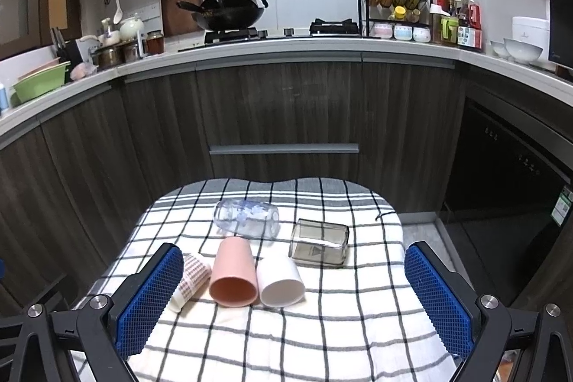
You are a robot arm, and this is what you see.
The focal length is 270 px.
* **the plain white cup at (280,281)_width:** 6.2 centimetres
